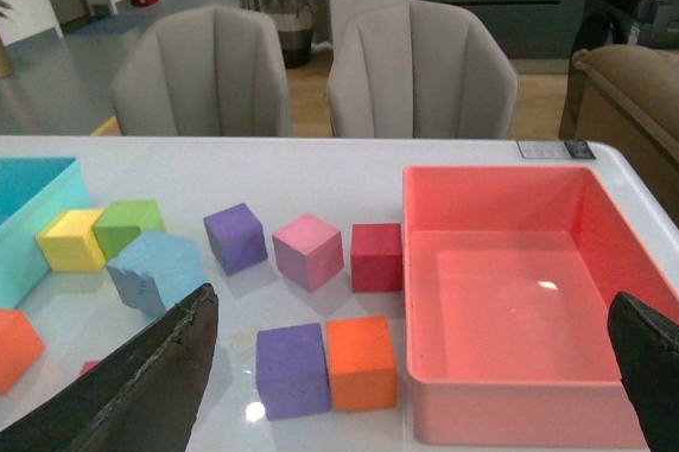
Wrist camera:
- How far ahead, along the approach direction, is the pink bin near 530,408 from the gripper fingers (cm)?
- 16.2 centimeters
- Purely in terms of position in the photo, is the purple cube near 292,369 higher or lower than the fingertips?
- lower
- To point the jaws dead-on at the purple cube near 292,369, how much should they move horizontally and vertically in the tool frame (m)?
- left: 0.080 meters / down: 0.267 meters
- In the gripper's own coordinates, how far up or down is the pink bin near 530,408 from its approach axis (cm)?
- down: 25.9 centimeters
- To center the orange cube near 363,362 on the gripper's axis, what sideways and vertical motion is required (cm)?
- left: 1.8 centimeters / down: 26.3 centimeters
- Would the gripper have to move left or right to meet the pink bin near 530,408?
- right
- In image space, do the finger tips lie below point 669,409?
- no
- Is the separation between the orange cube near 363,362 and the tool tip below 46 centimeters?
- yes
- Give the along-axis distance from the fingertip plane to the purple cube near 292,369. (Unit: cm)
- 20.7 centimeters
